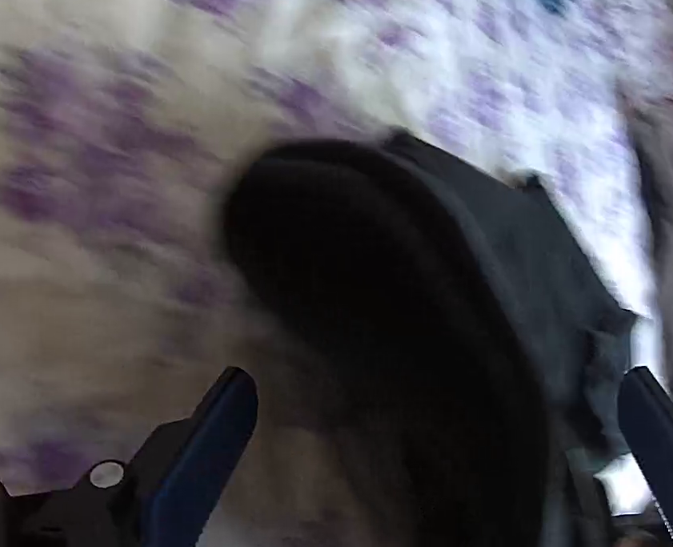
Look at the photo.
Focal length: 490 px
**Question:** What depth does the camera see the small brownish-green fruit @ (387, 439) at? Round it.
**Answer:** Not in this picture.

**Question:** how far is it the spot at pixel (570, 485) to the spot at pixel (242, 303)
Roughly is fine.
**Answer:** 113 millimetres.

**Question:** In this picture, how far from the camera is the floral bedspread @ (40, 37)? Roughly is fine.
**Answer:** 115 millimetres.

**Question:** How far is the spot at pixel (25, 86) located from the spot at pixel (309, 42)? Roughly is fine.
**Answer:** 123 millimetres.

